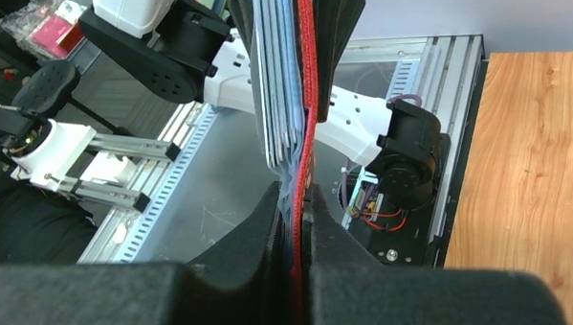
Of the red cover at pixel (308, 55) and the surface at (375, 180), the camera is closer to the red cover at pixel (308, 55).
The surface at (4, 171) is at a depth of 977 mm.
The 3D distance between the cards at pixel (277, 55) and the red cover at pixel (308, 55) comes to 9 mm.
